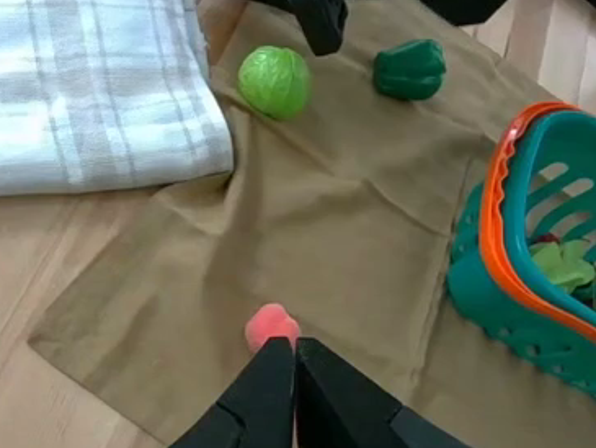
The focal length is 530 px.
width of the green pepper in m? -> It measures about 0.054 metres.
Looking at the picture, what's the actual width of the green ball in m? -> About 0.049 metres across.
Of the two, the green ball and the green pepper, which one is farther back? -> The green pepper is the farther one.
